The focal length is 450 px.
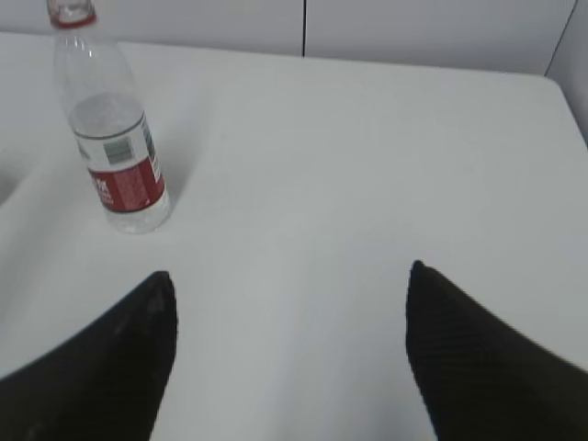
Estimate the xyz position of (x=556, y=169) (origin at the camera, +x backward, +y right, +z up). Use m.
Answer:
(-0.534, 0.306, 0.040)

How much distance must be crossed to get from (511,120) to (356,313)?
0.37 meters

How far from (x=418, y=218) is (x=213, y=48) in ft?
1.50

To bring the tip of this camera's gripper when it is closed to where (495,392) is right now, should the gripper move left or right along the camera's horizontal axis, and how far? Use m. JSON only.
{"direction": "right", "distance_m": 0.034}

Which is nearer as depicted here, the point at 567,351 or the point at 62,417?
the point at 62,417

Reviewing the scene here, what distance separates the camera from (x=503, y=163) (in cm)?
54.1

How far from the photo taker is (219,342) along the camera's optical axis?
1.252ft

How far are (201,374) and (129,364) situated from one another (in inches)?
11.66

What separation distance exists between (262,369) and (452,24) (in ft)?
1.85

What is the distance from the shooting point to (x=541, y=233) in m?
0.47

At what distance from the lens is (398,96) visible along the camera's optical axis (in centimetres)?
63.7

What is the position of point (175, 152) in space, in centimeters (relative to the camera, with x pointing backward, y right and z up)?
(-55.2, -14.8, 6.3)

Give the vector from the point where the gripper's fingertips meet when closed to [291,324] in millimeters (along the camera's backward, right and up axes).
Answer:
(-272, -3, -80)

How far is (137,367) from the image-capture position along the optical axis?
93mm

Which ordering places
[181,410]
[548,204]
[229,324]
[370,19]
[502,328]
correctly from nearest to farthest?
[502,328] → [181,410] → [229,324] → [548,204] → [370,19]

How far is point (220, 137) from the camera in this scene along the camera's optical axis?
572 mm

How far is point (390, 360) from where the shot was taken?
14.62 inches

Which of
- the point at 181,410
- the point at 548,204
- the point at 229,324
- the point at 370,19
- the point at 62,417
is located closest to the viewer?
the point at 62,417

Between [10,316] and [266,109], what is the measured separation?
377mm

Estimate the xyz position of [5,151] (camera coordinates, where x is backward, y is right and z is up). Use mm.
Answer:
(-550, -352, 64)

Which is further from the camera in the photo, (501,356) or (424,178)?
(424,178)

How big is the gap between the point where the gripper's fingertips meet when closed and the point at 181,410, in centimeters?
27.3

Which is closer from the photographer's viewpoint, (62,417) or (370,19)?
(62,417)

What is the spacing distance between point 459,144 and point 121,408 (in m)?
0.55

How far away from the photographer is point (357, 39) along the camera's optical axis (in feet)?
2.31

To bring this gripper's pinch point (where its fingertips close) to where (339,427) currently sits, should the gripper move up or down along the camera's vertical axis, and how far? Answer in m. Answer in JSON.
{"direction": "down", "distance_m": 0.140}

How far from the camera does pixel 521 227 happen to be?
471 mm
